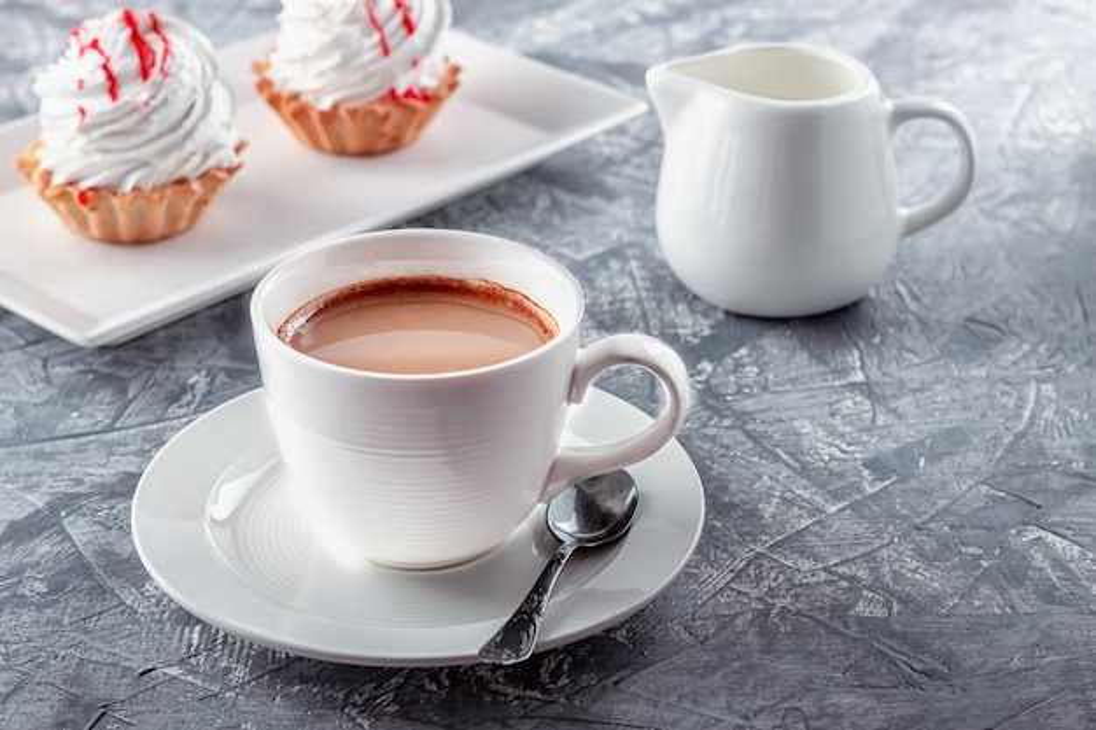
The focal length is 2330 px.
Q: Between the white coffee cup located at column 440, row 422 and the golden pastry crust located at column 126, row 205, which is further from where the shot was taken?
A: The golden pastry crust
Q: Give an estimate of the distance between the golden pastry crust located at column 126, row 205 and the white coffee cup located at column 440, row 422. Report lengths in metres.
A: 0.254 metres
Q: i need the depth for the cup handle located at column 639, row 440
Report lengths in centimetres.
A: 58.4 centimetres
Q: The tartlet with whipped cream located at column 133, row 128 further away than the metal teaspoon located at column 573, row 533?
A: Yes
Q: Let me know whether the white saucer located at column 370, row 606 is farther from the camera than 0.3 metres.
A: Yes
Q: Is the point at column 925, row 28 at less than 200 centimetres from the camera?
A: Yes
